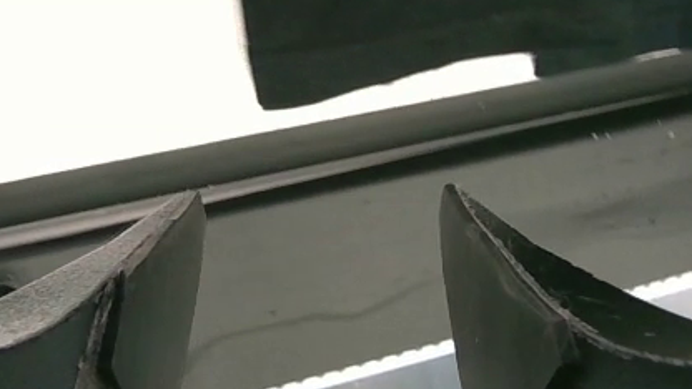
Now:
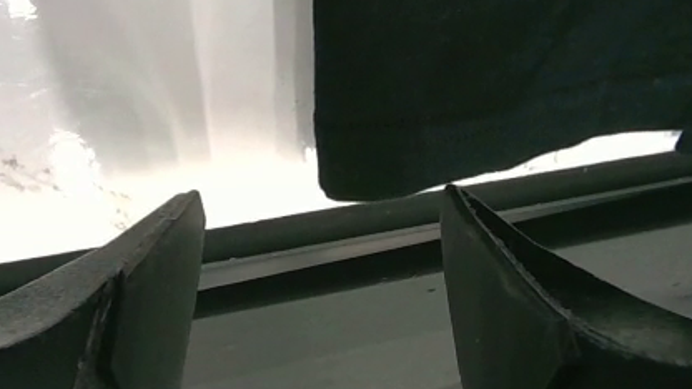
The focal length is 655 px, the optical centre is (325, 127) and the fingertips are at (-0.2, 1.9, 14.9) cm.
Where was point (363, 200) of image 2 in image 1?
[287, 107]
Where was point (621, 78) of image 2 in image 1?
[468, 16]
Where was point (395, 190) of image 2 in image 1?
[308, 97]
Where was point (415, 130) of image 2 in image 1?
[316, 53]
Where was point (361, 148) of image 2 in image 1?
[279, 67]
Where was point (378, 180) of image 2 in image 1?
[295, 90]
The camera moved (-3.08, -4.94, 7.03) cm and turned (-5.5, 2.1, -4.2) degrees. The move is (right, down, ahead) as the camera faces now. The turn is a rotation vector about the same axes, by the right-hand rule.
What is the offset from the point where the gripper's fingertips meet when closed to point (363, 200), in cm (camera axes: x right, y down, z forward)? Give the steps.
Match in image 1: (287, 107)
Lens distortion: small
Corrected for the turn = (287, 107) rotated by (5.5, -2.1, 4.2) degrees = (266, 40)
Disparity in y = 40 - 200 = -160 px
Pixels from centre = 40 - 127 = -87 px
Depth = (focal length * move down - pixels from centre * move ahead) / disparity = (655 * (-4.94) - (-87) * 7.03) / (-160) = (-3235.7 - (-611.61)) / (-160) = -2624.09 / (-160) = 16.4 cm
Right of the camera = (x - centre x) * depth / focal length = (363 - 325) * 16.4 / 655 = 1.0 cm
Down from the camera = (y - centre y) * depth / focal length = (200 - 127) * 16.4 / 655 = 1.8 cm
From the fingertips = (right, down, depth) - fingertips = (1.0, 1.8, 16.4) - (-0.2, 1.9, 14.9) = (1.2, -0.1, 1.5) cm
Between the fingers? maybe
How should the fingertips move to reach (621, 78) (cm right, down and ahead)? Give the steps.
Match in image 1: (468, 16)
Lens distortion: small
Corrected for the turn = (468, 16) rotated by (5.5, -2.1, 4.2) degrees = (456, -39)
Disparity in x = 456 - 621 = -165 px
Pixels from centre = 456 - 325 = 131 px
Depth = (focal length * move right - pixels from centre * move ahead) / disparity = (655 * (-3.08) - 131 * 7.03) / (-165) = (-2017.4 - 920.93) / (-165) = -2938.33 / (-165) = 17.8 cm
Right of the camera = (x - centre x) * depth / focal length = (621 - 325) * 17.8 / 655 = 8.0 cm
Down from the camera = (y - centre y) * depth / focal length = (78 - 127) * 17.8 / 655 = -1.3 cm
From the fingertips = (right, down, depth) - fingertips = (8.0, -1.3, 17.8) - (-0.2, 1.9, 14.9) = (8.2, -3.2, 2.9) cm
Between the fingers? no
